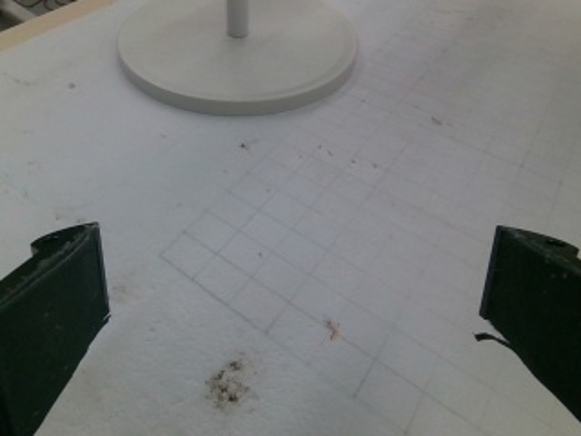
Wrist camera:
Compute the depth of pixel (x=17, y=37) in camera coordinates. Approximately 33.9 cm.
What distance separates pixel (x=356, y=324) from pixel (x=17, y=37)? Approximately 38.6 cm.
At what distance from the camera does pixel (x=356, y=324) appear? Approximately 19.6 cm.
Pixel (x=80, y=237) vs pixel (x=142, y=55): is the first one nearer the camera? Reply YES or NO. YES.
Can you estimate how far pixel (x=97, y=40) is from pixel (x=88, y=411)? Approximately 31.9 cm.
